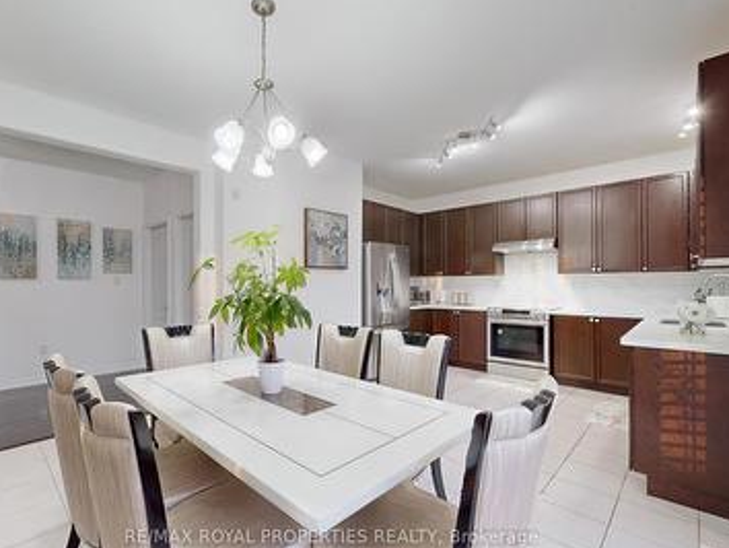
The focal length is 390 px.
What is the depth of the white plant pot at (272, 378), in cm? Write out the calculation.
Edges: (271, 361), (271, 394)
Physical size ≈ 14.3 cm
Size in the image = 394 - 361 = 33 px
Depth = focal length × physical size / size in the image = 390 × 14.3 / 33 = 169.0 cm
